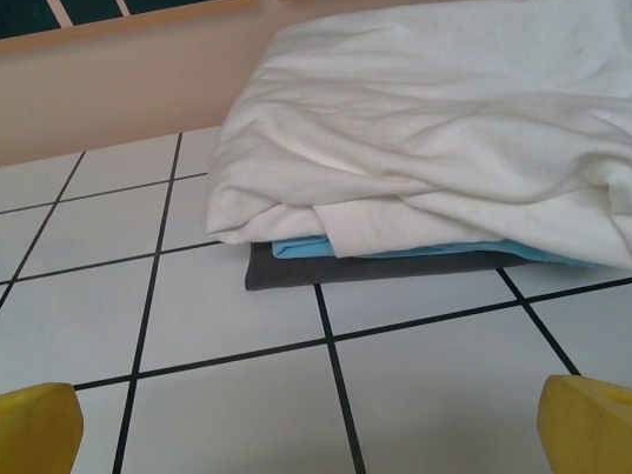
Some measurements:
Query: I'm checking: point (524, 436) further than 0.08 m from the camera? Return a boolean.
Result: True
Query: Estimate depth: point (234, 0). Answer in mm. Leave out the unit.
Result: 420
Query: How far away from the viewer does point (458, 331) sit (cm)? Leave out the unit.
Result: 23.0
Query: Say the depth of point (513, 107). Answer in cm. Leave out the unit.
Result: 23.2
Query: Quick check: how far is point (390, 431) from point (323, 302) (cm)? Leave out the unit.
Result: 8.1
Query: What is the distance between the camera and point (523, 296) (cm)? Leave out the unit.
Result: 24.2
